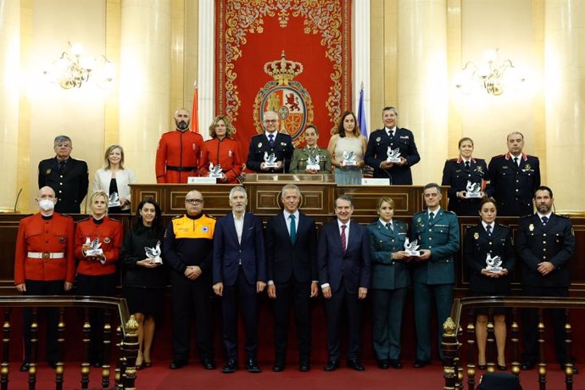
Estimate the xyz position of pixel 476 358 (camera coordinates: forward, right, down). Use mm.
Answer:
(7465, 1752, 1558)

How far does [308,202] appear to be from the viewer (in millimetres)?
7641

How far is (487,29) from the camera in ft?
39.5

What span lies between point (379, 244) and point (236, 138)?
5.33 meters

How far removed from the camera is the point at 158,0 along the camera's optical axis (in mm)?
11203

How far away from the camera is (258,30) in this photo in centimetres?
1247

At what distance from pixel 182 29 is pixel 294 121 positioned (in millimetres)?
2292

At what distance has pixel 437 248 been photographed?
7.21 metres

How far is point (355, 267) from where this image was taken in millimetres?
7125

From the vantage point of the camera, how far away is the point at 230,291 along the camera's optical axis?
7.07m

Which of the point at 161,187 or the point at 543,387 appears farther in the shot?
the point at 161,187

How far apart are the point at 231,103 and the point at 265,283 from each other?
5.72 m

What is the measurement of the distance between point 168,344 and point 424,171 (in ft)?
16.5

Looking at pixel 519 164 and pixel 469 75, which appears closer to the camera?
pixel 519 164

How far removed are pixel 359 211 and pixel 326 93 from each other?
495 centimetres

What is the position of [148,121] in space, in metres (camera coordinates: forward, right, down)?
(11.02, -2.02, -1.03)

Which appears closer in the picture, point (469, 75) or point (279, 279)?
point (279, 279)

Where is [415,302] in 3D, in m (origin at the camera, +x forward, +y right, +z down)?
(7.34, 1.16, 1.01)

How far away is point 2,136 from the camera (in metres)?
10.1

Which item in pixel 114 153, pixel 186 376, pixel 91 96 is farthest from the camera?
pixel 91 96

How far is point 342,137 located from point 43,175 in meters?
3.22

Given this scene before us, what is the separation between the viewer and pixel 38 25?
454 inches

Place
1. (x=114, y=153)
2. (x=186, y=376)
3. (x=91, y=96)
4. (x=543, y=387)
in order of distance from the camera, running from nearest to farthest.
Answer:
1. (x=543, y=387)
2. (x=186, y=376)
3. (x=114, y=153)
4. (x=91, y=96)
